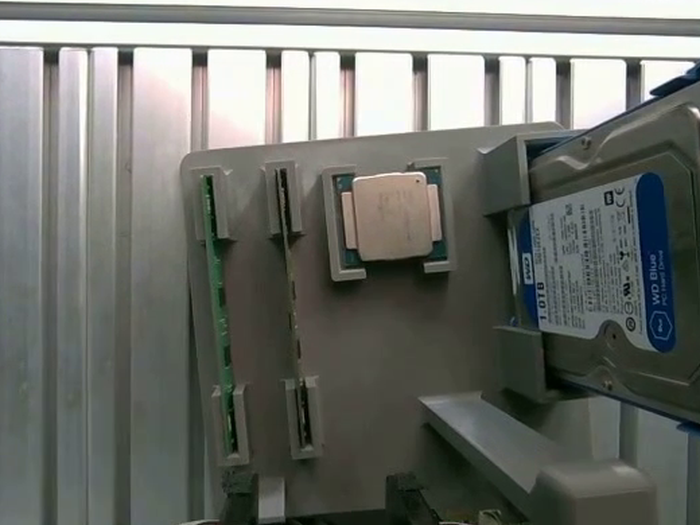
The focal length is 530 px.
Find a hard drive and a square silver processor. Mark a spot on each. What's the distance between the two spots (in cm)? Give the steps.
Hard drive: at (618, 242), depth ≈ 18.9 cm
Square silver processor: at (388, 228), depth ≈ 26.7 cm
Gap across the image ≈ 7.1 cm
Depth gap = 26.7 − 18.9 = 7.8 cm
Distance = √(gap across the image² + depth gap²) = √(7.1² + 7.8²) = 10.5 cm
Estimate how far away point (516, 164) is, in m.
0.249
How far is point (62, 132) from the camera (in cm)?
28.0
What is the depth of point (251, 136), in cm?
28.4
